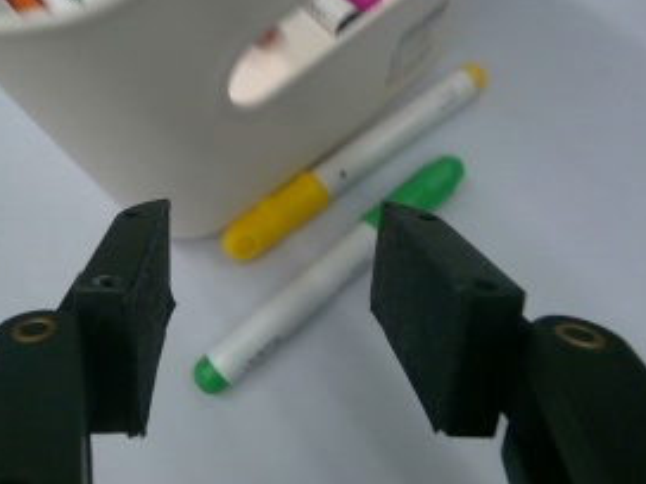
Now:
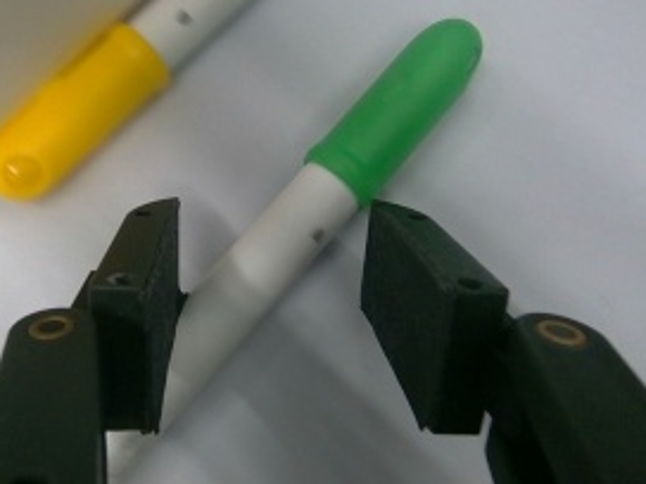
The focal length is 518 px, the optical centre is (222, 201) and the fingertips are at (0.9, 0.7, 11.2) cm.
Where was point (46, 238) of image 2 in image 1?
[247, 284]
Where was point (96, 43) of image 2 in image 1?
[291, 181]
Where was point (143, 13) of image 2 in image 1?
[319, 166]
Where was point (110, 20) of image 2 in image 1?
[300, 169]
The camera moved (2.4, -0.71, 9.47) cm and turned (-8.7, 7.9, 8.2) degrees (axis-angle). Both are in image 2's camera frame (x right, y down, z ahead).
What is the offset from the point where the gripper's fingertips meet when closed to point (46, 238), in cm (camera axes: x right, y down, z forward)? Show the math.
Match in image 1: (247, 284)
Lens distortion: small
Corrected for the turn = (247, 284) rotated by (8.7, -7.9, -8.2) degrees = (182, 206)
Parallax in x = 182 - 46 = 136 px
Pixels from centre = 182 - 222 = -40 px
Depth = (focal length × move right - pixels from centre × move ahead) / parallax = (518 × 2.4 - (-40) × 9.47) / 136 = (1243.2 - (-378.8)) / 136 = 1622 / 136 = 11.9 cm
Right of the camera = (x - centre x) × depth / focal length = (46 - 222) × 11.9 / 518 = -4.0 cm
Down from the camera = (y - centre y) × depth / focal length = (238 - 201) × 11.9 / 518 = 0.8 cm
Offset = (right, down, depth) - fingertips = (-4.0, 0.8, 11.9) - (0.9, 0.7, 11.2) = (-4.9, 0.1, 0.7) cm
Would closing now pinch that exact spot? maybe
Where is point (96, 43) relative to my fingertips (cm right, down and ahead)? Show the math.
Match in image 1: (291, 181)
Lens distortion: small
Corrected for the turn = (291, 181) rotated by (8.7, -7.9, -8.2) degrees = (211, 97)
Parallax in x = 211 - 96 = 115 px
Pixels from centre = 211 - 222 = -11 px
Depth = (focal length × move right - pixels from centre × move ahead) / parallax = (518 × 2.4 - (-11) × 9.47) / 115 = (1243.2 - (-104.17)) / 115 = 1347.37 / 115 = 11.7 cm
Right of the camera = (x - centre x) × depth / focal length = (96 - 222) × 11.7 / 518 = -2.8 cm
Down from the camera = (y - centre y) × depth / focal length = (43 - 201) × 11.7 / 518 = -3.6 cm
Offset = (right, down, depth) - fingertips = (-2.8, -3.6, 11.7) - (0.9, 0.7, 11.2) = (-3.7, -4.3, 0.5) cm
Would closing now pinch that exact spot? no
